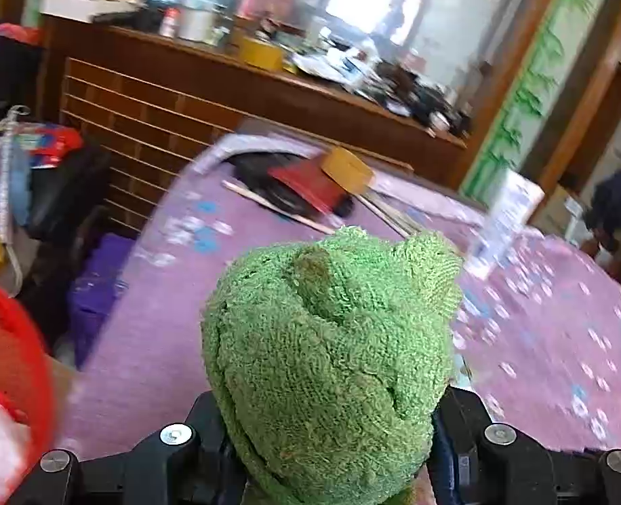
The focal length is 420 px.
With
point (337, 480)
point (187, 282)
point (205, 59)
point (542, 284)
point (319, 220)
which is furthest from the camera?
point (205, 59)

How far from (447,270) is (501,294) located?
505 mm

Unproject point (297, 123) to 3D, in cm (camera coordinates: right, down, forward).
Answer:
(-3.1, -29.1, 91.1)

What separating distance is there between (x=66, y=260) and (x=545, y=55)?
132.8 centimetres

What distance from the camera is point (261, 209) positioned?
1.645 feet

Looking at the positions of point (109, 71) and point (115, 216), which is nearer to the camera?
point (109, 71)

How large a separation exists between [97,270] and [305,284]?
3.282 feet

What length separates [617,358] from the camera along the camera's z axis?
513 millimetres

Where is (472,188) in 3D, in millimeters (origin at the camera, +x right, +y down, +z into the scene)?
(480, -192, 1171)

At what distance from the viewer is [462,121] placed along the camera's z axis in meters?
0.943

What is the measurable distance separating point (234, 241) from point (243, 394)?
0.356 metres

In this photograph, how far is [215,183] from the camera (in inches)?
20.05

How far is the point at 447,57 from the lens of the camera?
999 mm

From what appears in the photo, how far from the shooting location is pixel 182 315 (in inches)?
12.63

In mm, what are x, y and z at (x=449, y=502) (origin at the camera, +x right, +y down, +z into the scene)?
(27, 50, 69)

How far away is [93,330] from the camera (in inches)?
32.96

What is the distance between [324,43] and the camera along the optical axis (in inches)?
37.75

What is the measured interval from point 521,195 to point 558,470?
0.515m

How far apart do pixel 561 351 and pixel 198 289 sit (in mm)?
460

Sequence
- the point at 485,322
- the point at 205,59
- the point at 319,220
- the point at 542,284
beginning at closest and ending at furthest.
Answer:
the point at 485,322, the point at 319,220, the point at 542,284, the point at 205,59

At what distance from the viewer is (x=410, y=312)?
0.082m

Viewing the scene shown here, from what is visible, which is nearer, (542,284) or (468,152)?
(542,284)

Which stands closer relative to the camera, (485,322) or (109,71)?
(485,322)
